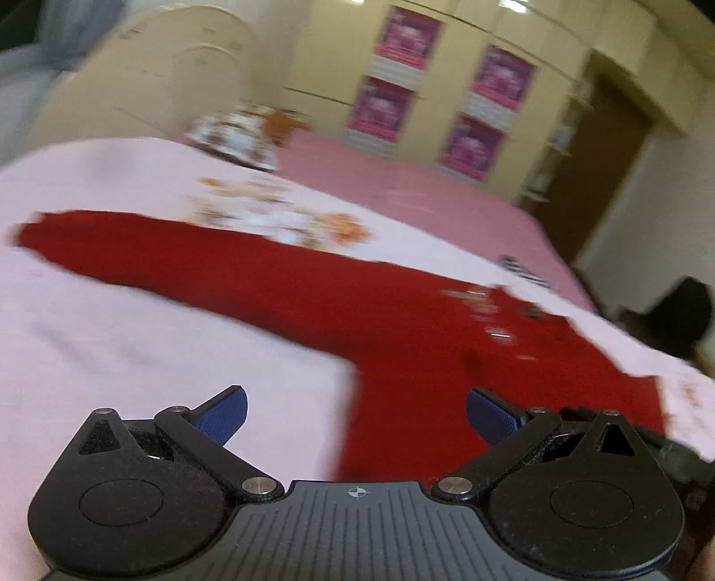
How much further from the camera does pixel 406,88 appear to be than pixel 206,96? Give it in centimetres. Reply in plain English.
The depth of pixel 406,88 exceeds that of pixel 206,96 by 76 cm.
At what distance from the camera does pixel 573,197 appear? Give it in centimetres. Reply in plain English.
The picture puts pixel 573,197 at a depth of 263 cm.
How far away from the viewer does pixel 631,235 sit? Give it in centimetres. Reply in plain English.
The camera sees pixel 631,235 at a depth of 232 cm.
Which is farther out, pixel 416,200 or pixel 268,284? Reply in plain English.
Of the two, pixel 416,200 and pixel 268,284, the farther is pixel 416,200.
What's the camera depth reading for pixel 407,132? Give it in centimetres. Reply in plain English.
The z-distance from the camera to pixel 407,132 is 220 cm.
Between pixel 406,88 and pixel 206,96, how far is it? Give it in centimetres. Reply in plain English.
As the crow flies, pixel 206,96 to pixel 406,88 is 142 cm.
Not the pixel distance, the real one: how far is pixel 407,132 from pixel 631,235? Give it in centimetres. Reply in plain English.
A string stretched from pixel 407,132 to pixel 631,235 would measure 229 cm.
How far apart are pixel 416,200 and pixel 268,284 in real space, point to point? Give it in centimetres. Reply in plain English.
Taking depth into account, pixel 416,200 and pixel 268,284 are 109 cm apart.
